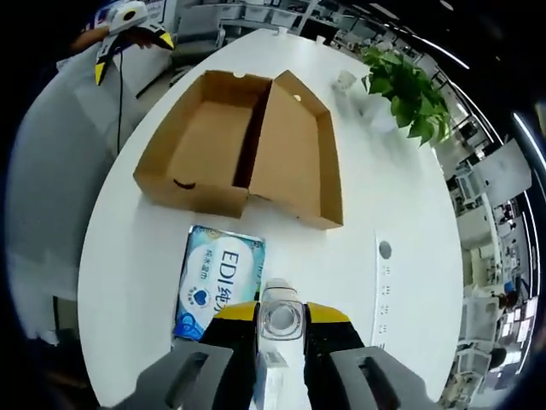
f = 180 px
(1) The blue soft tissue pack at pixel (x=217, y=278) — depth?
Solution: Approx. 0.178 metres
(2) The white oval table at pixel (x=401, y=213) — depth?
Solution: Approx. 0.401 metres
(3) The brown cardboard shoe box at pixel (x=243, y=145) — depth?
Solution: Approx. 0.320 metres
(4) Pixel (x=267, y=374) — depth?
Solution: Approx. 0.154 metres
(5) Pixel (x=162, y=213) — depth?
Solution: Approx. 0.240 metres
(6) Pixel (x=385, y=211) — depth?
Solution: Approx. 0.381 metres
